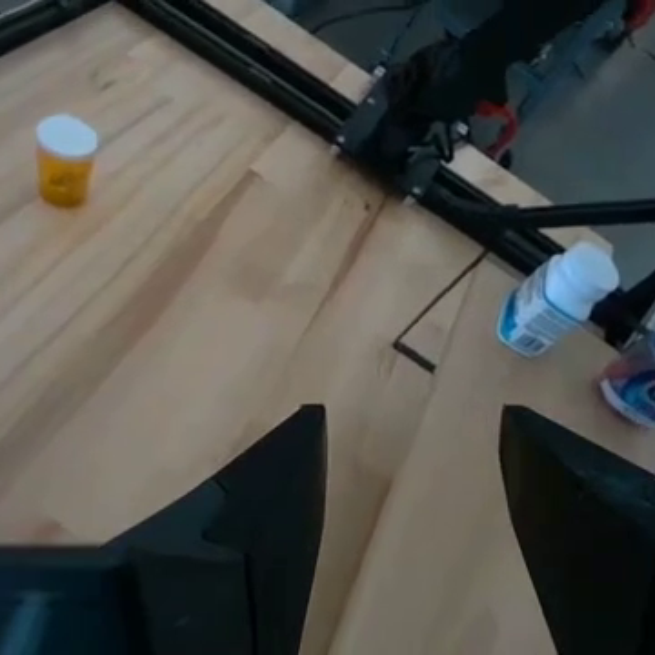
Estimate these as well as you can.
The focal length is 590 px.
**Question:** right or left: where does the small white bottle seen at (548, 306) have to go to get to the white cap seen at (66, 137)?
**Answer:** left

**Question:** Is the width of the small white bottle too great for fingers that open to 7 centimetres? (Y/N)
**Answer:** N

**Question:** Tell me whether the white cap seen at (66, 137) needs to go down or up in the image to reach the small white bottle.
**Answer:** down

